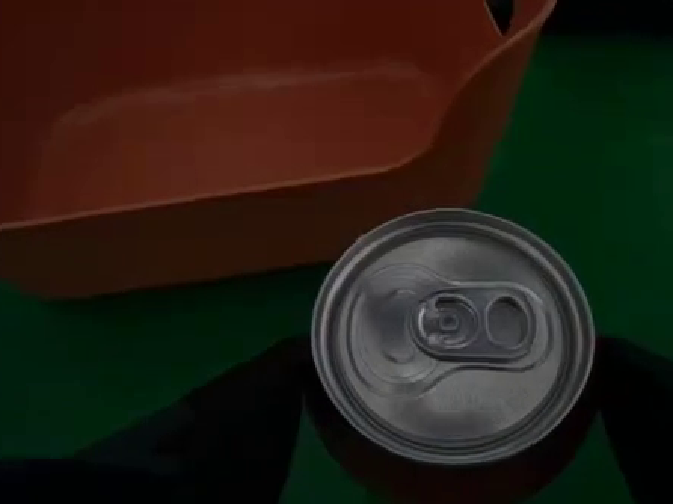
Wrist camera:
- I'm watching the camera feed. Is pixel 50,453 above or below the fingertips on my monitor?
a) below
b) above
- a
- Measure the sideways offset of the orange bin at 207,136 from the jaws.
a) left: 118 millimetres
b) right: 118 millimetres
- a
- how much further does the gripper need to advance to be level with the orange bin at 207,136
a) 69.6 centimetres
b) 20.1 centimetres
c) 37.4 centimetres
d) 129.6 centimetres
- b
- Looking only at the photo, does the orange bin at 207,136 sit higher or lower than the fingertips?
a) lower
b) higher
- b
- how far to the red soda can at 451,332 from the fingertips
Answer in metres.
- 0.014 metres
